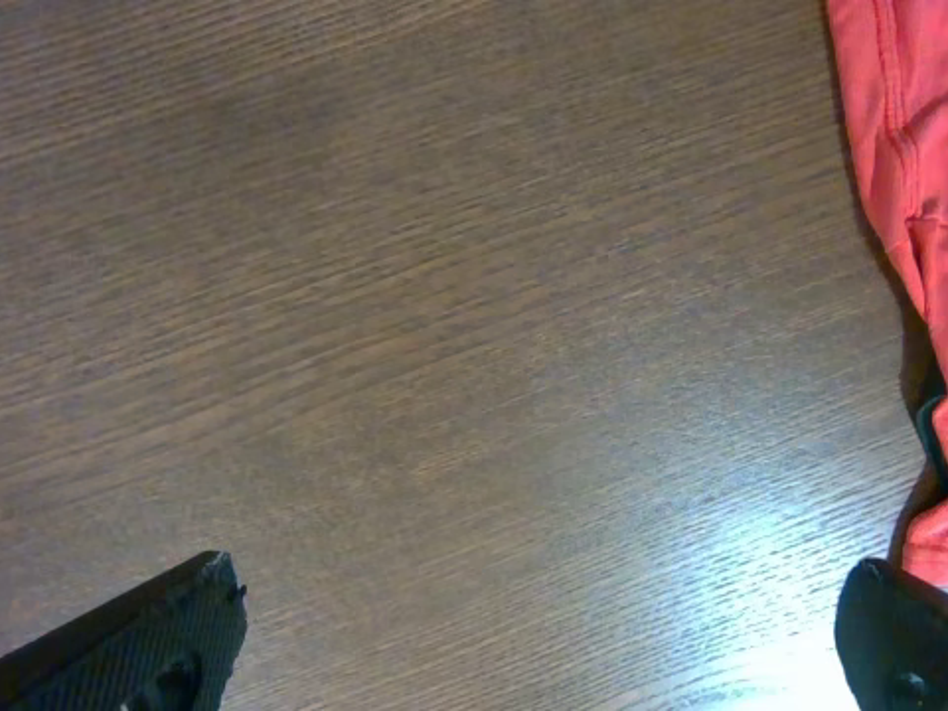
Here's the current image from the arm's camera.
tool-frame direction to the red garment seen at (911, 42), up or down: up
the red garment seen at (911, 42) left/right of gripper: right
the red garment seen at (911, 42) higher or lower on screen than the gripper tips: higher
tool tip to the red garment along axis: 178 millimeters
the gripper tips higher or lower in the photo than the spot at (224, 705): higher
